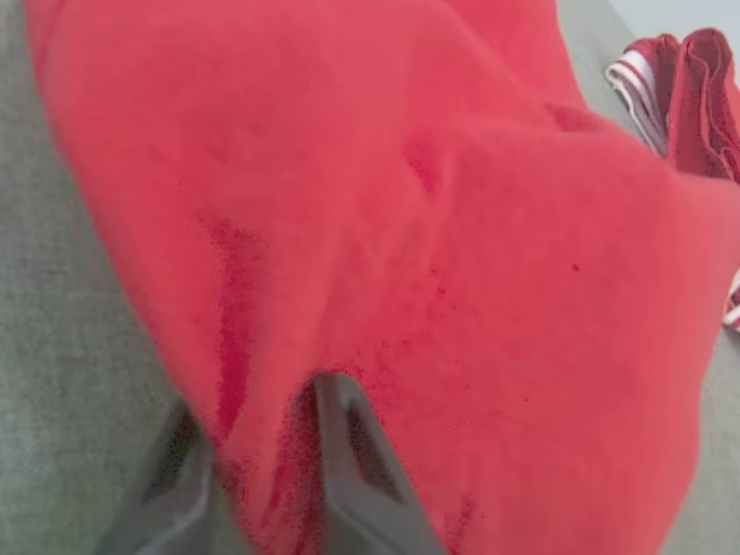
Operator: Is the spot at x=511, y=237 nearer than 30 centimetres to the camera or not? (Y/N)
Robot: Y
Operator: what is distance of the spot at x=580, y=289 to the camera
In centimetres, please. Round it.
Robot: About 13 centimetres
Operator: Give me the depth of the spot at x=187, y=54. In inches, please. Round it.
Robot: About 4 inches
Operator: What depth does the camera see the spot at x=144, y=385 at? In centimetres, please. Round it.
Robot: About 13 centimetres
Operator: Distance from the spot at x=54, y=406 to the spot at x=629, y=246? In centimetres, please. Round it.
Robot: About 11 centimetres
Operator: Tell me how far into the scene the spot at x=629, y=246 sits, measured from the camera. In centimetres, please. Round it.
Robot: About 14 centimetres
